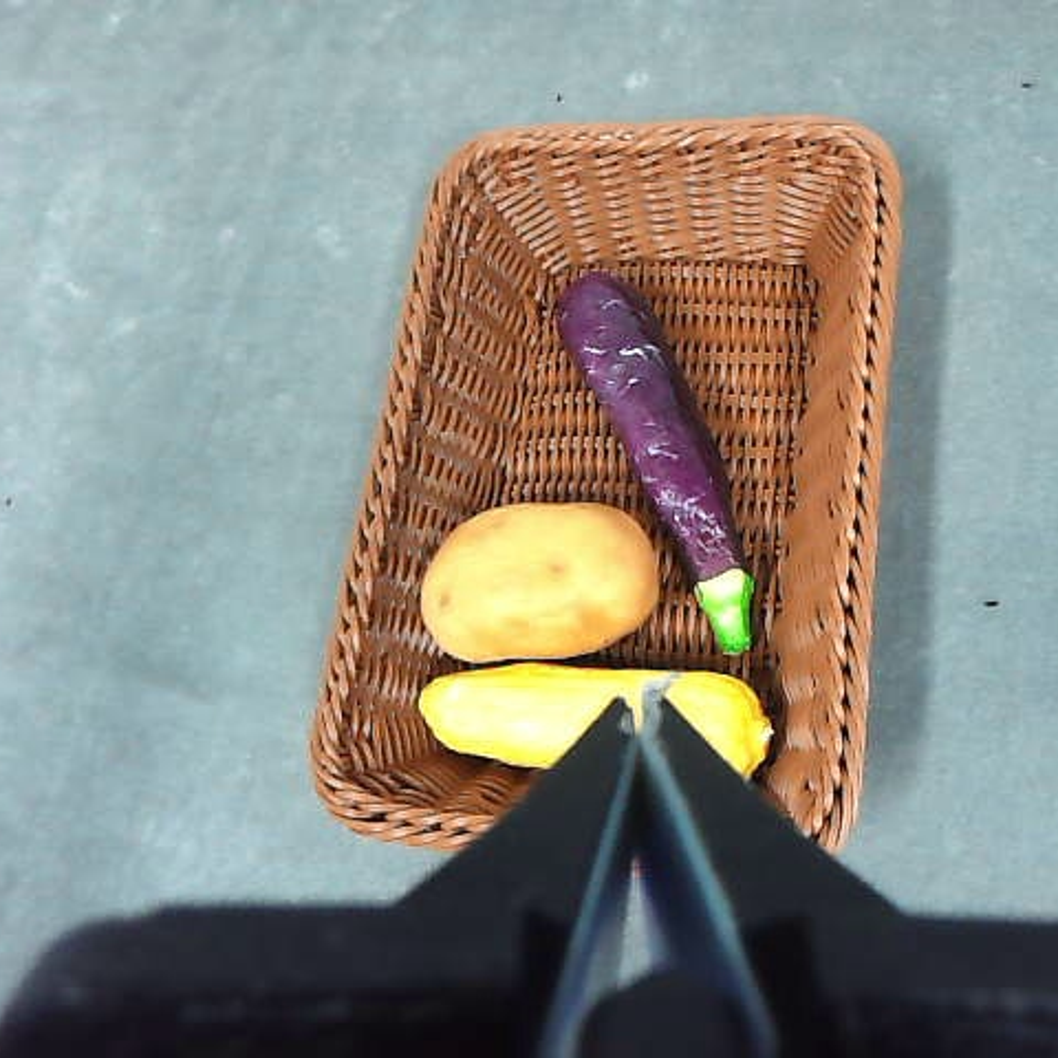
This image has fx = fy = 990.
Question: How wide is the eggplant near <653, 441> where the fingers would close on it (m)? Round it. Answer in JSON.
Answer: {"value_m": 0.03}

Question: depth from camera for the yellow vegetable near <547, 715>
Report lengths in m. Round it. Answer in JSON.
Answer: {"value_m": 0.36}

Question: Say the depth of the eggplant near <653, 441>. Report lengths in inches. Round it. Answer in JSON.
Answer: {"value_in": 15}

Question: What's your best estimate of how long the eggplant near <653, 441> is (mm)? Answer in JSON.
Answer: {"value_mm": 155}

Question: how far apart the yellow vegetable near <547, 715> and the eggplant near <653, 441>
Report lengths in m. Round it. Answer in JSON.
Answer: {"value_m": 0.11}

